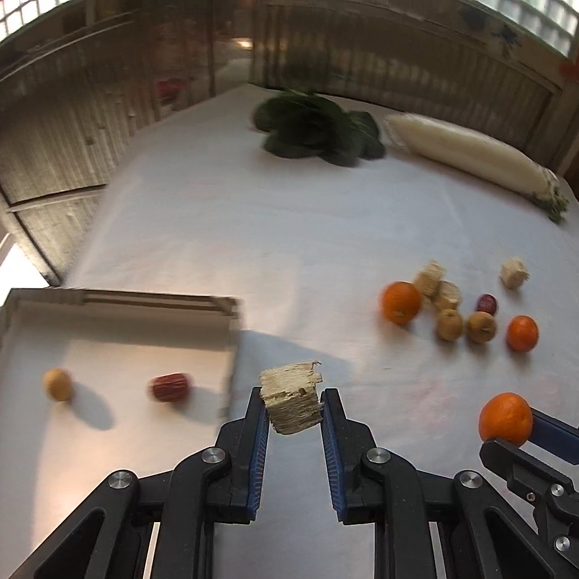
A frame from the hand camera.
Someone told to hand over the left one of the small yellow fruit at pixel <57, 381> and the pale rough chunk at pixel <289, 397>, as seen in this photo, gives the small yellow fruit at pixel <57, 381>. Was that wrong?
Answer: No
To get the pale rough chunk at pixel <289, 397> sliding away from the small yellow fruit at pixel <57, 381>, which side of it do I hit, left or right, camera view?
Answer: Left
If the only one of the small yellow fruit at pixel <57, 381> and the pale rough chunk at pixel <289, 397> left unmoved is the one nearest the lens, is the small yellow fruit at pixel <57, 381> left unmoved?
Answer: No
Suppose you list the objects from nearest to farthest relative to the camera. Is the small yellow fruit at pixel <57, 381> listed later than the pale rough chunk at pixel <289, 397>?
Answer: Yes
